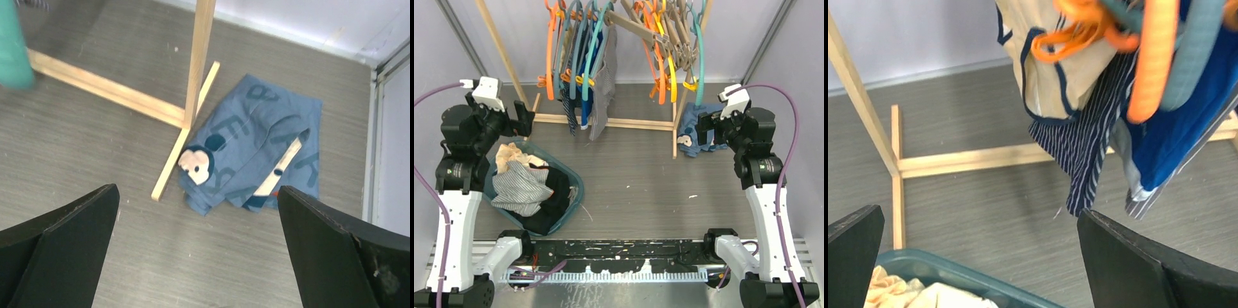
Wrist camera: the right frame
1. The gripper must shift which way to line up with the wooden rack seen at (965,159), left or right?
Left.
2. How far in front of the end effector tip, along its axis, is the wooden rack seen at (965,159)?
287 mm.
